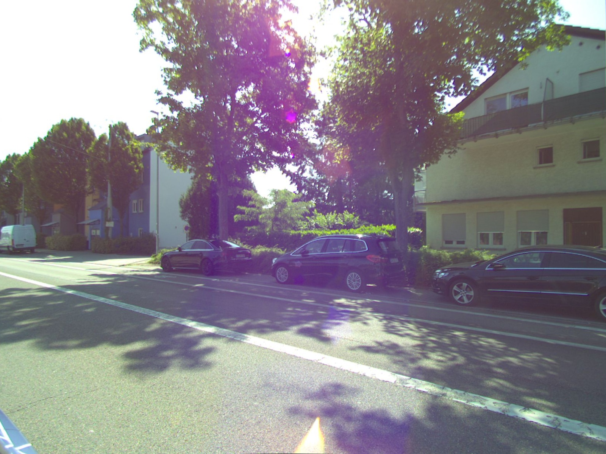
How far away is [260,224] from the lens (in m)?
26.9

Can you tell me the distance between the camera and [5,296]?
8816 millimetres

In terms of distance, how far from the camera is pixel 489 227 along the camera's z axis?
1842 cm

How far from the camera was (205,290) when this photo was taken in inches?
416

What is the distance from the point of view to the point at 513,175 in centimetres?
1762

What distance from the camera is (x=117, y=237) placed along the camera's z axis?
36.0 metres

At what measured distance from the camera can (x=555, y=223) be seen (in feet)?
53.6

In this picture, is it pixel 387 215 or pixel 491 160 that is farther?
pixel 387 215

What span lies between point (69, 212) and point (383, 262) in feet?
130

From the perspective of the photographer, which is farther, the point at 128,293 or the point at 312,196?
the point at 312,196

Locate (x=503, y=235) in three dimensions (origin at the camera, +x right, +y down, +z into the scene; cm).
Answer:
(937, 41, 1790)

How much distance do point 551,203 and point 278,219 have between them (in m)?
13.1

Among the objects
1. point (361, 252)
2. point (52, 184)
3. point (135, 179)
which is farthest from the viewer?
point (52, 184)

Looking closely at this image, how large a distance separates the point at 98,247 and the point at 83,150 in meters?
12.6

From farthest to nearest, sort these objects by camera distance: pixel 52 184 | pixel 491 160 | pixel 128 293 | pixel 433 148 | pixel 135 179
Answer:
pixel 52 184 > pixel 135 179 > pixel 491 160 > pixel 433 148 > pixel 128 293

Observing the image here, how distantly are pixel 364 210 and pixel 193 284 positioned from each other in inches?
963

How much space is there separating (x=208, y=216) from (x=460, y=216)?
15.3 meters

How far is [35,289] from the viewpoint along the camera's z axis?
10.0 metres

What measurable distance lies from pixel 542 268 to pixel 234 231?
1983 cm

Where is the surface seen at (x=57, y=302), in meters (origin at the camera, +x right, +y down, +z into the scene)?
(-5.25, 1.58, 7.96)

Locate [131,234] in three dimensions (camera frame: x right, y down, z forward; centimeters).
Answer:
(-1669, 69, 3623)

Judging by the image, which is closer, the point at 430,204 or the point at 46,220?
the point at 430,204

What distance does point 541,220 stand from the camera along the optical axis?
16.8 m
